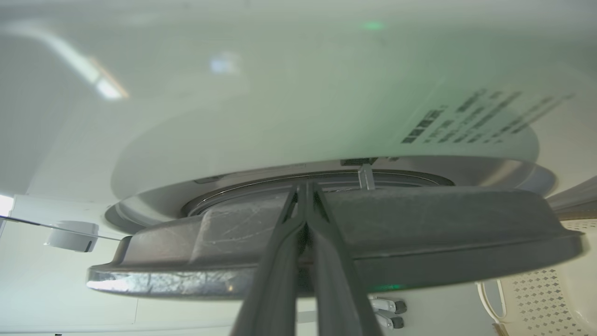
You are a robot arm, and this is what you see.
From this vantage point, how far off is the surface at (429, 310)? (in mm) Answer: 724
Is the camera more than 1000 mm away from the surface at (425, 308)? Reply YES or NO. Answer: NO
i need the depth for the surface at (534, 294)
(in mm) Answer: 342
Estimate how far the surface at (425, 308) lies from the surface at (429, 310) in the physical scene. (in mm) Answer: 28
